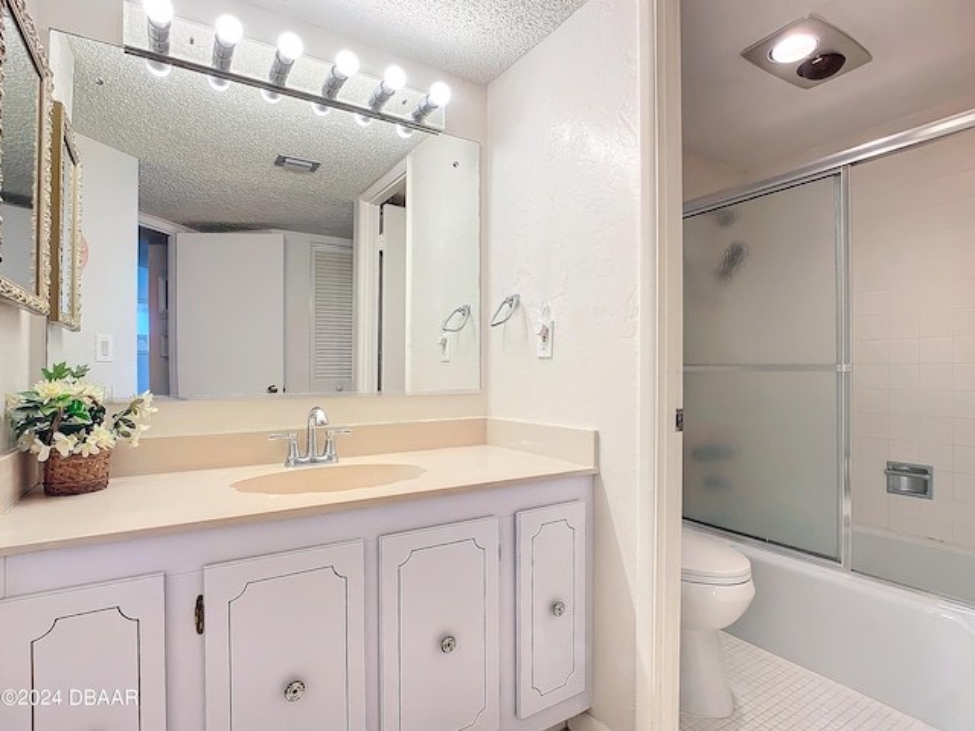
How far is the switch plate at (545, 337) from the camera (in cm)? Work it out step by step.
Edge pixels: (544, 319), (544, 359)
True size ≈ 12.9 cm
Apparent size = 359 - 319 = 40 px
Focal length ≈ 530 px
Depth = focal length · true size / apparent size = 530 · 12.9 / 40 = 170.9 cm
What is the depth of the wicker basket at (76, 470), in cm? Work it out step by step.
Edge pixels: (42, 475), (109, 472)
True size ≈ 14.5 cm
Apparent size = √((109 - 42)² + (475 - 472)²) = 67 px
Depth = focal length · true size / apparent size = 530 · 14.5 / 67 = 114.7 cm
